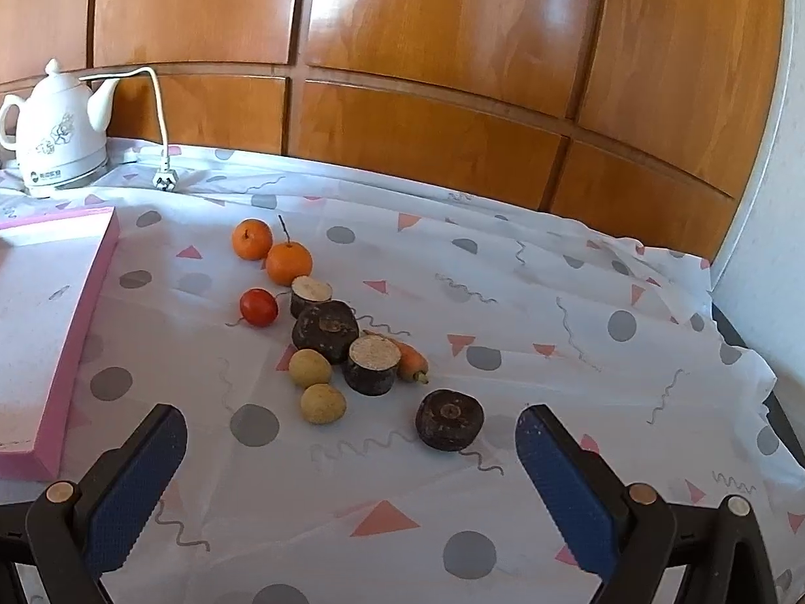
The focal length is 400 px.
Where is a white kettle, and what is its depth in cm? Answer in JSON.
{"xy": [55, 139], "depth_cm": 41.3}
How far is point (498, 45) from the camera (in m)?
0.419
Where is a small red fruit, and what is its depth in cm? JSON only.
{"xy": [258, 307], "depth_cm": 29.4}
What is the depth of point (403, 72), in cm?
46.3
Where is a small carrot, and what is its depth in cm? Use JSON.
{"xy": [411, 358], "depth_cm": 27.4}
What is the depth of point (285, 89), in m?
0.499
